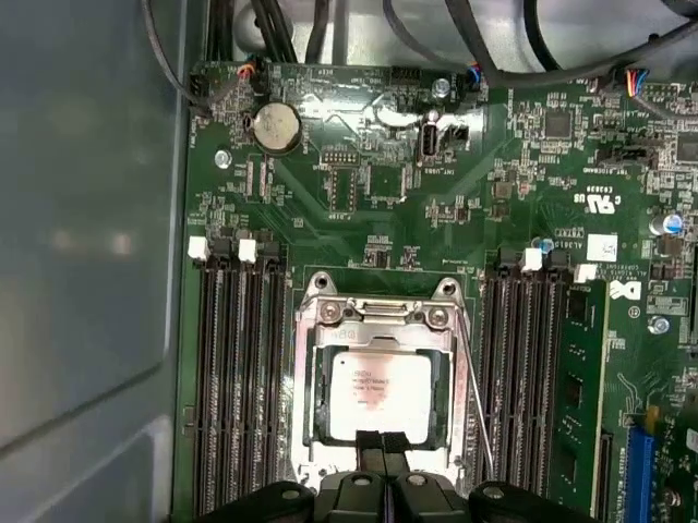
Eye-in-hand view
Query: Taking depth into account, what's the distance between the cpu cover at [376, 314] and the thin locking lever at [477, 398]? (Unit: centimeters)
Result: 5.8
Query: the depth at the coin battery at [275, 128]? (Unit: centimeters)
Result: 18.4
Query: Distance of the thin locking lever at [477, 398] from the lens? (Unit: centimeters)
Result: 18.8
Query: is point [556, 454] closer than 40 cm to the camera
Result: Yep
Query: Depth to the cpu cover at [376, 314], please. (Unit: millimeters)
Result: 184
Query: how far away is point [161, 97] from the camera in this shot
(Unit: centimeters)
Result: 17.1
